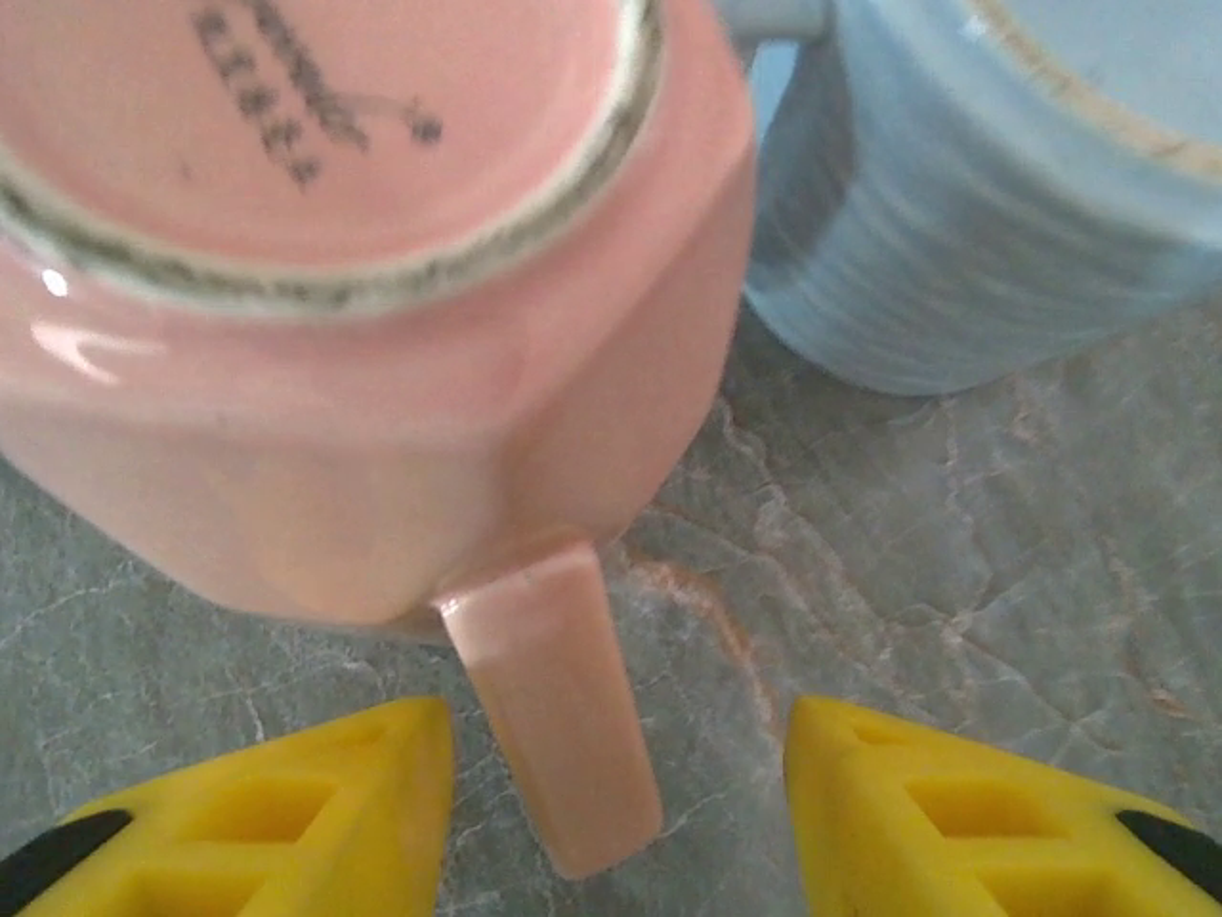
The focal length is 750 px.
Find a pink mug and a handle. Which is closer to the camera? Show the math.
Pink mug: at (371, 277), depth ≈ 4.5 cm
Handle: at (527, 621), depth ≈ 6.9 cm
Depths: 4.5 < 6.9
Closer: pink mug
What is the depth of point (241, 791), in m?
0.07
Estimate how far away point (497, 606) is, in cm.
6.7
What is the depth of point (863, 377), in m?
0.17
